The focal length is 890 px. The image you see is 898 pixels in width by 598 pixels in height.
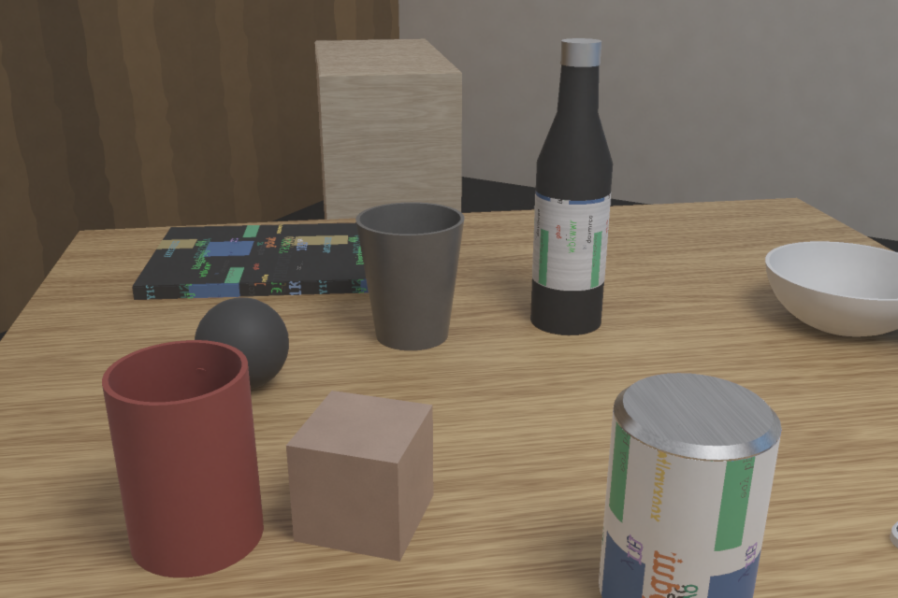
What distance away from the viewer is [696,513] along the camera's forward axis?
38.2 cm

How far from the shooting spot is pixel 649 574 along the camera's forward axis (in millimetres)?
403

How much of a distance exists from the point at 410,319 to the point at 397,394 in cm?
7.4

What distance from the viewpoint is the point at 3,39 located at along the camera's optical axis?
2.704 metres

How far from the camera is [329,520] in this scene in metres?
0.475

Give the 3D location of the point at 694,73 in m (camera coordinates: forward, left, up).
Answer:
(3.912, -1.080, 0.994)

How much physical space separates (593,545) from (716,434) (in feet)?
0.436

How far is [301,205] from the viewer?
4140mm

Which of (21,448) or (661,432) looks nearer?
(661,432)

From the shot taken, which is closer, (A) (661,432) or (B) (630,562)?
(A) (661,432)

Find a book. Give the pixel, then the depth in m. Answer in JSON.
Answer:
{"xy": [254, 262], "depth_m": 0.851}

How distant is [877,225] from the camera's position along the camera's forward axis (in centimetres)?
375.4

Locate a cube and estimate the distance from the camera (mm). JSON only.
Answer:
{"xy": [361, 474], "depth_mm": 457}

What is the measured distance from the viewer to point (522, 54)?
4281 mm

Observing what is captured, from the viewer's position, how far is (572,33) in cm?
412.2

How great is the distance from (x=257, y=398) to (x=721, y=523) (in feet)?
1.172

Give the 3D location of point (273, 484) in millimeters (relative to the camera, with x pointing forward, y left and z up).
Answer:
(537, 106, -112)

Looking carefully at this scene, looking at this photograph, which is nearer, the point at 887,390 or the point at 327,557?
the point at 327,557

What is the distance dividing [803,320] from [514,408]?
0.275m
